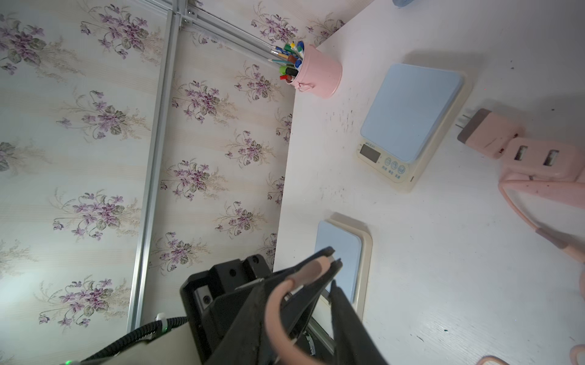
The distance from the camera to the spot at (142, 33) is 0.551 metres.
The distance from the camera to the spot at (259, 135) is 0.737 metres.
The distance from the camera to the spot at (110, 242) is 0.547 metres.
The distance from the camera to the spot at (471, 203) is 0.266 metres.
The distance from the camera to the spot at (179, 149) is 0.613 metres.
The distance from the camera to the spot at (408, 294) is 0.320 metres.
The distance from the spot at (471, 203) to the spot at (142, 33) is 0.807 metres.
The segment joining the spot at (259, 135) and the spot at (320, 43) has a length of 0.338 metres.
